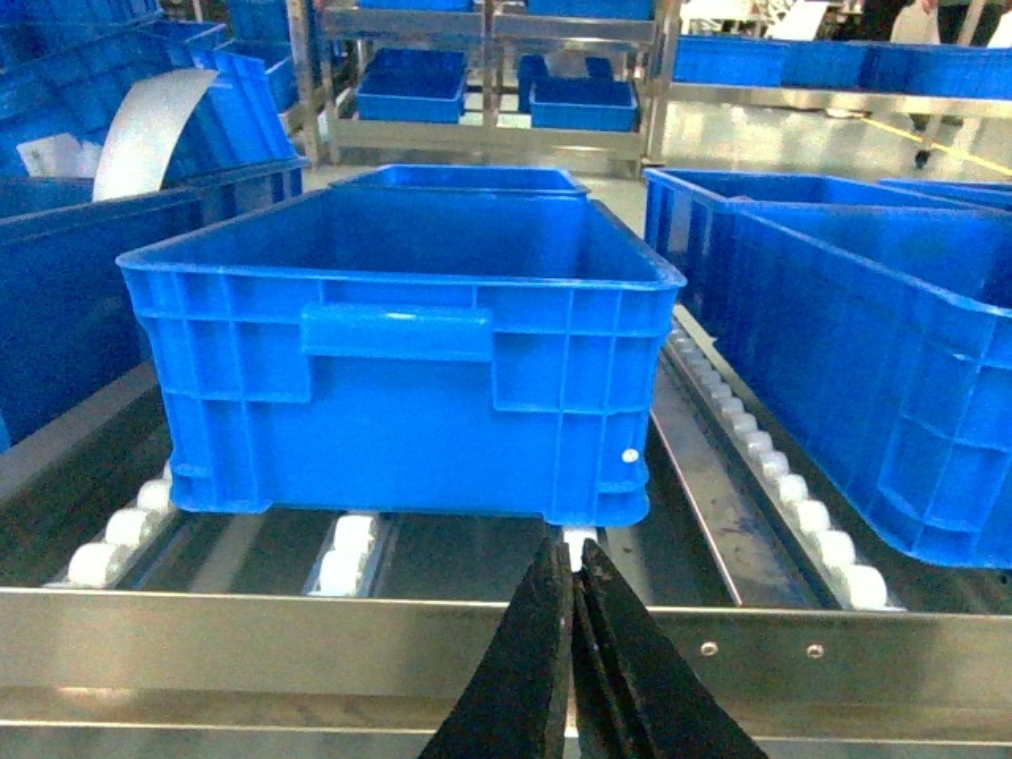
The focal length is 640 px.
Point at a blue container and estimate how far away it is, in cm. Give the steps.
Position in the image: (350, 331)
Edges: (152, 344), (655, 361)
Apparent span = sqrt((655 - 152)**2 + (361 - 344)**2) = 503 px
Actual span ~ 29.1 cm
Distance = focal length * actual span / apparent span = 640 * 29.1 / 503 = 37.0 cm
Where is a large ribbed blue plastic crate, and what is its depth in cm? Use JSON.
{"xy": [870, 331], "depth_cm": 43.4}
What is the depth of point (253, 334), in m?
0.36
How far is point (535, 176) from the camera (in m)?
1.08
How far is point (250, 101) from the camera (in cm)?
96.4
